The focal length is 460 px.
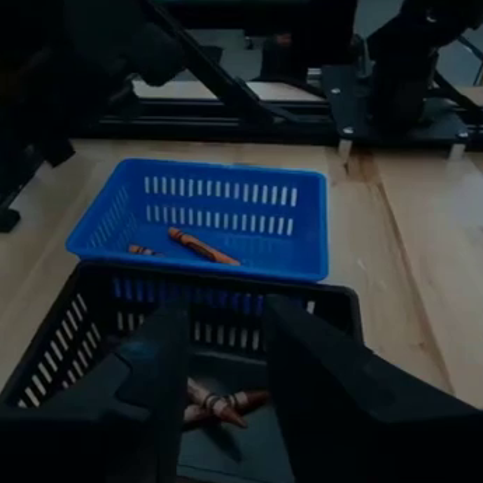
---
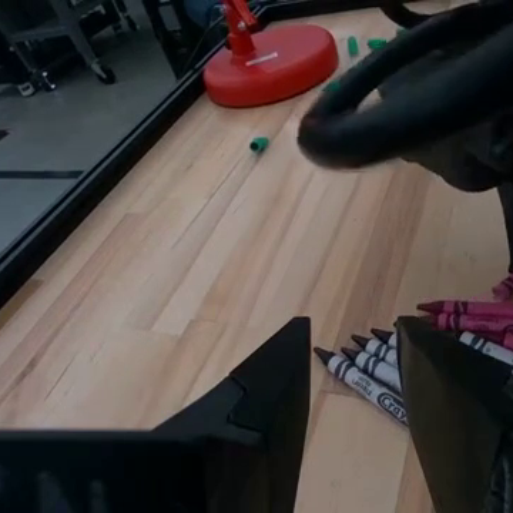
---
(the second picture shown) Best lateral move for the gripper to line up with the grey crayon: right.
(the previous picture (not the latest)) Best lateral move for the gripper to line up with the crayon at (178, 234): left.
